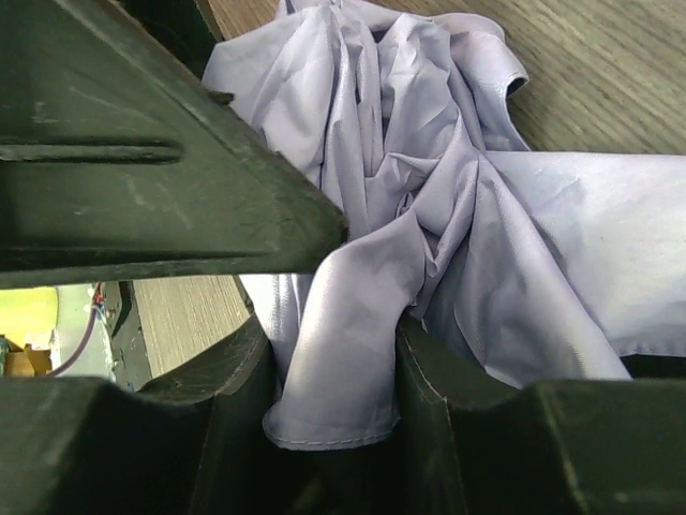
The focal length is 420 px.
Q: Can you tell how far point column 416, row 475 is from the camera, in cm? Number only.
A: 8.2
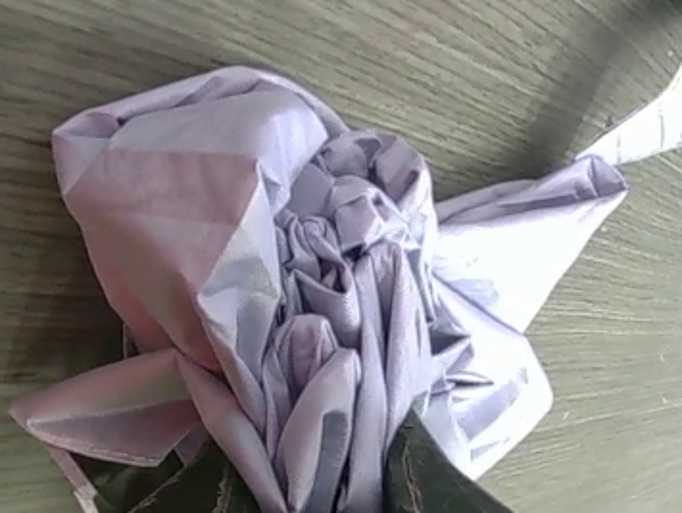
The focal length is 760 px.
Q: Can you tell how far point column 569, row 483 is from the camera, in cm? Number only.
A: 36.4
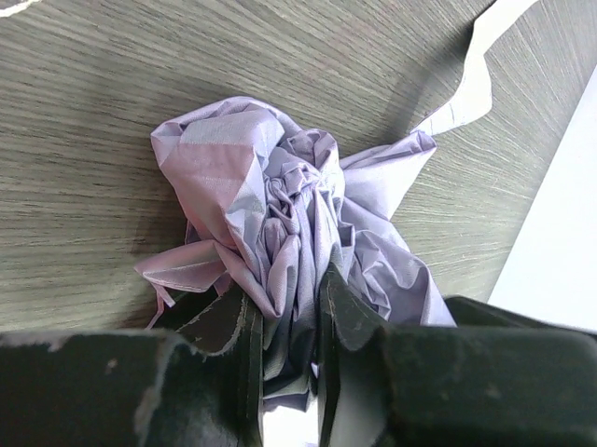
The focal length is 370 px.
Q: Can you tell how far point column 574, row 288 is from the camera, in cm? Number only.
A: 57.8
